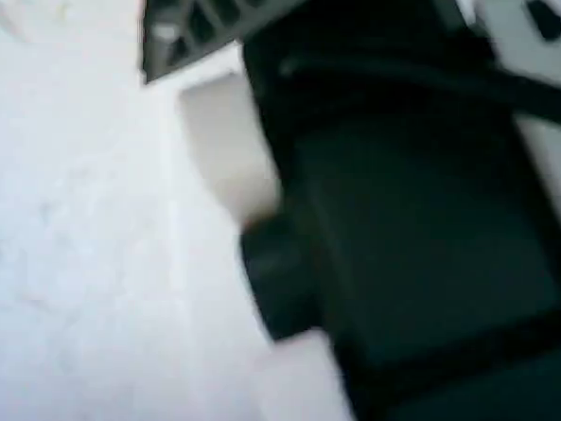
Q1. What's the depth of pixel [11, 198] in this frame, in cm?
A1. About 22.3 centimeters

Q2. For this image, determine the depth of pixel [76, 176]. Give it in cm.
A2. About 22.0 centimeters

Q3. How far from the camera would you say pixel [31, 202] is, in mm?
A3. About 223 millimeters

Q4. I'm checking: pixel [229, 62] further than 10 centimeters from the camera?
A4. Yep

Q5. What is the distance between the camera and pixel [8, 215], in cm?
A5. About 22.5 centimeters

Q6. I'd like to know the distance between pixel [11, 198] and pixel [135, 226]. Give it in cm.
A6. About 6.6 centimeters

